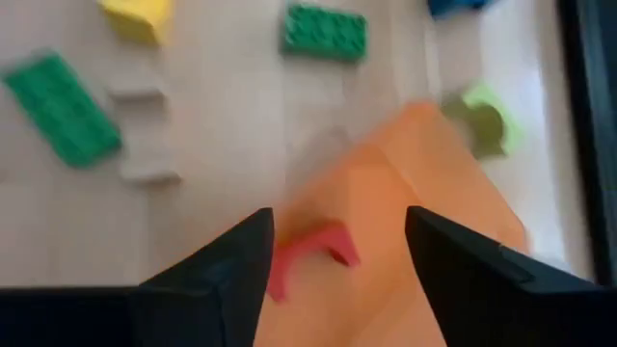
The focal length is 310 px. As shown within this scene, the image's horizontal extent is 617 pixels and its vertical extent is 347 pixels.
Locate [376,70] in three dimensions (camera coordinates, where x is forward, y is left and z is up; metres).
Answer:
(0.261, -0.056, 0.085)

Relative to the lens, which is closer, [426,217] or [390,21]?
[426,217]

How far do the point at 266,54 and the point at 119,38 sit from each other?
0.330 feet

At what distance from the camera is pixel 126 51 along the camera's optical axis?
0.212 meters

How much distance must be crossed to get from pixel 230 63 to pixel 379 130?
0.413 ft

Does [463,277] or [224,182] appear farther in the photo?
[224,182]

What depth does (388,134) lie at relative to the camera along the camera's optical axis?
250 mm

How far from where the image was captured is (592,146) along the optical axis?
0.295 meters

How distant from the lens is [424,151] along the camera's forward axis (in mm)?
225

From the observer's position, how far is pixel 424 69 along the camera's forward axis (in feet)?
0.898

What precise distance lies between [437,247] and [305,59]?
0.197 metres

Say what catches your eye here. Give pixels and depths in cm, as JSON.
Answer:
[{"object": "red arched block", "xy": [333, 237], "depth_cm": 20.0}, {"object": "orange tray", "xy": [435, 173], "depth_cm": 23.2}]

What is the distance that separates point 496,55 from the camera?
0.974 ft

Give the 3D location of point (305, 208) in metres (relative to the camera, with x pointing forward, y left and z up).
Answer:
(0.230, 0.003, -0.026)

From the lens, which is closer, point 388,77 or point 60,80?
point 60,80

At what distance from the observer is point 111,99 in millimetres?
206

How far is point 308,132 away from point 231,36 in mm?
91

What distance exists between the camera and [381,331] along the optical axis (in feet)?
0.755
